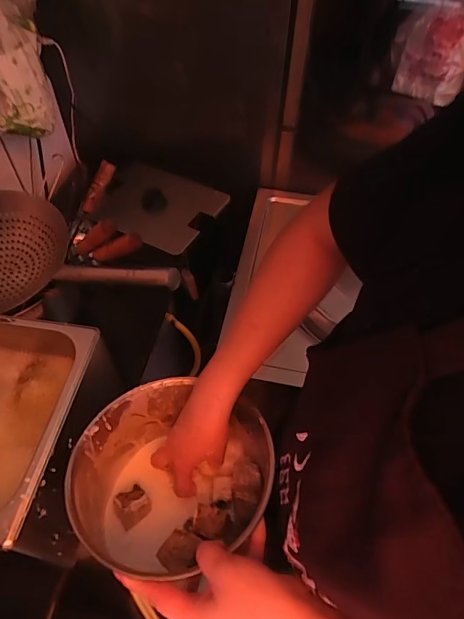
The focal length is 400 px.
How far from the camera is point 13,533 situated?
400mm

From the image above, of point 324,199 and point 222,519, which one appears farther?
point 222,519

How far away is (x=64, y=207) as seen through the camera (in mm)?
817

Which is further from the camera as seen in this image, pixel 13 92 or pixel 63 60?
pixel 63 60

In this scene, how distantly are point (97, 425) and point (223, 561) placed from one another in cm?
21.5

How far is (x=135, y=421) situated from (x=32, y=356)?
0.20 metres

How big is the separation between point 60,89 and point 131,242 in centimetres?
76.3

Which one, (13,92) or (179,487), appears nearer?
(179,487)

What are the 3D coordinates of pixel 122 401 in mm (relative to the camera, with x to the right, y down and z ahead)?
(-130, 109, 476)

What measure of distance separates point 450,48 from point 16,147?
1324 mm

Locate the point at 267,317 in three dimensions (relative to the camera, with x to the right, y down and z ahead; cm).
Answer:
(3.8, 0.8, 42.3)

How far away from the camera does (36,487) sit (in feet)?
1.40

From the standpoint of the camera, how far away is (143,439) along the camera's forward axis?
0.53 m

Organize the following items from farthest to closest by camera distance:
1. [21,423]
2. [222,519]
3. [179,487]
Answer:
[21,423] > [179,487] > [222,519]

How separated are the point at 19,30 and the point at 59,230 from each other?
44.3 centimetres

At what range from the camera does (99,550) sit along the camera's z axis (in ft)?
1.15

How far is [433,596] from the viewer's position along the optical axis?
0.20m

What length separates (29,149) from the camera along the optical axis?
1003 mm

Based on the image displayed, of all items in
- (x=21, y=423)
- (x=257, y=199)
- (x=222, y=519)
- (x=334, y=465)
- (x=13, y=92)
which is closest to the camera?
(x=334, y=465)

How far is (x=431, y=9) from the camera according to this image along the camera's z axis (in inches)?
49.24

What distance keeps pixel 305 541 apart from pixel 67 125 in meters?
1.23

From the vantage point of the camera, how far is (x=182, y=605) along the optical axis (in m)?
0.32

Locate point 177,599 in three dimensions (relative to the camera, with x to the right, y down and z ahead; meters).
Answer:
(-0.044, 0.230, 0.319)
